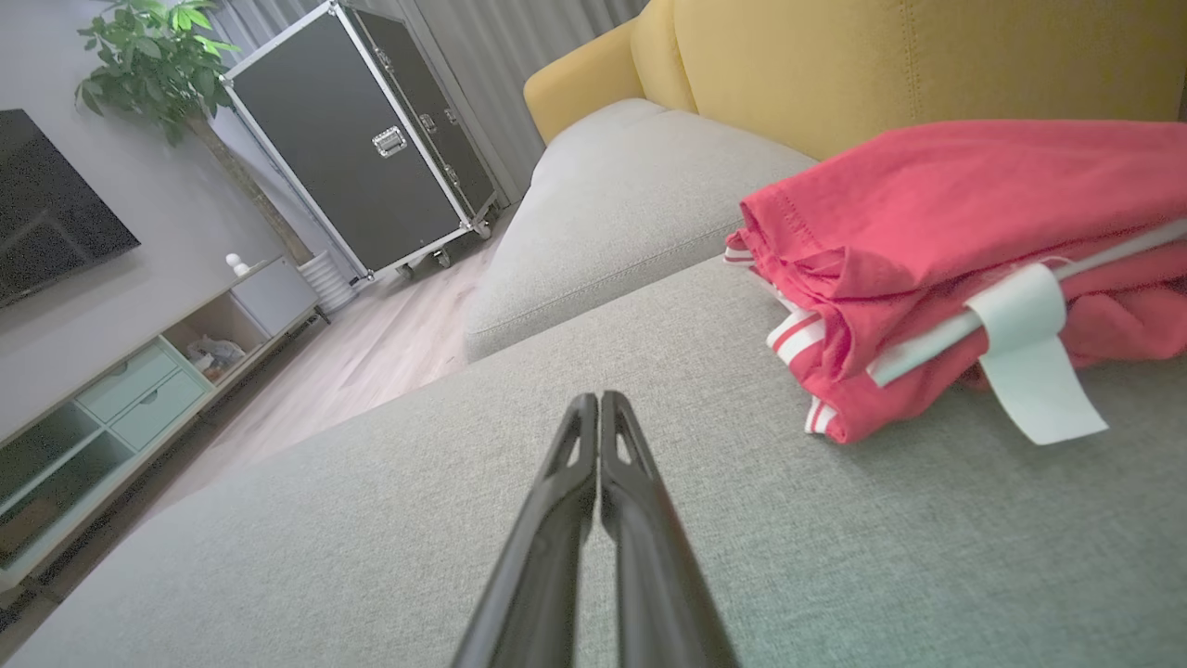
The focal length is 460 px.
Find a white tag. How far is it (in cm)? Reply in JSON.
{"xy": [1020, 309], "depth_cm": 13.9}
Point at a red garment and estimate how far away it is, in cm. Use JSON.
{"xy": [958, 200], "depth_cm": 17.0}
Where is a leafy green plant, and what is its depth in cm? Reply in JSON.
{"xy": [154, 80], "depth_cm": 233.3}
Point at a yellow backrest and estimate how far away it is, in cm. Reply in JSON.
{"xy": [818, 72], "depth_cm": 55.6}
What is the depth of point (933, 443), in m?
0.167
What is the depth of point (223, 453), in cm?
180.2
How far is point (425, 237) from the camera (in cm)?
257.8
